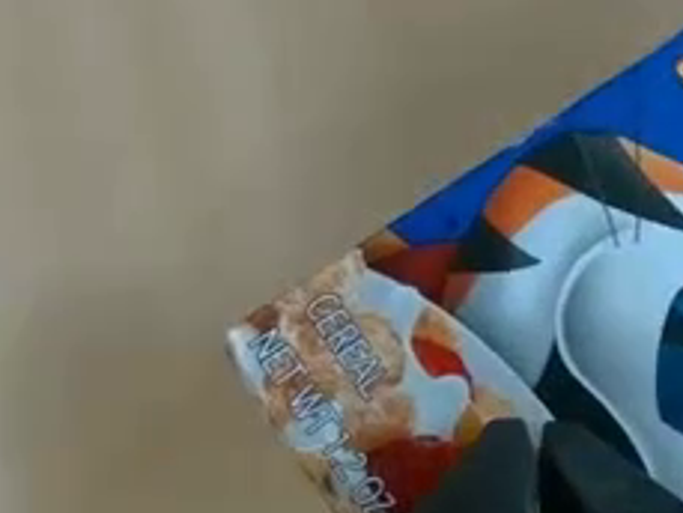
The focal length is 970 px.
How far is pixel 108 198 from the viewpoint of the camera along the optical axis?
0.16 m

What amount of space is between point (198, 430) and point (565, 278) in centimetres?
8.8

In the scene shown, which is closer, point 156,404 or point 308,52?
point 308,52

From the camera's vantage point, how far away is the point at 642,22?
14.3 centimetres

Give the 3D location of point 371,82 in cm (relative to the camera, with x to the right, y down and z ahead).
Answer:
(0.5, -2.5, 14.4)

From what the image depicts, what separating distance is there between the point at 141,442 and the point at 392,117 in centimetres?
8.6

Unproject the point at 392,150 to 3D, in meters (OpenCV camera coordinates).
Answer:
(0.008, -0.015, 0.144)

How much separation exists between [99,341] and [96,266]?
0.114 ft

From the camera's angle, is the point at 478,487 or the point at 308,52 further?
the point at 308,52

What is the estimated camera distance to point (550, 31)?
143mm

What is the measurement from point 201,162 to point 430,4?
0.135 feet

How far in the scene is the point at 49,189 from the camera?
0.625 ft

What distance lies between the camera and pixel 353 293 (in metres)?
0.11

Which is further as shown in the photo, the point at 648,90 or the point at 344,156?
the point at 344,156

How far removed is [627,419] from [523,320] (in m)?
0.02

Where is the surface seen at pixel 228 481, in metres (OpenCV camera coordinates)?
(-0.020, 0.042, 0.181)

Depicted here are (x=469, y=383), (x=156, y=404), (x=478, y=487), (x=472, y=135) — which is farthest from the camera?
(x=156, y=404)

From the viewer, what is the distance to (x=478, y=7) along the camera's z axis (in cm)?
14.3

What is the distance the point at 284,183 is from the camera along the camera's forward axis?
0.478ft

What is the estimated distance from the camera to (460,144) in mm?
144

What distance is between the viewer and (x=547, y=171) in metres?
0.11

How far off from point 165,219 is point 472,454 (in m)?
0.07

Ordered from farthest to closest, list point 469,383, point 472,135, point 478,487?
point 472,135 > point 469,383 > point 478,487
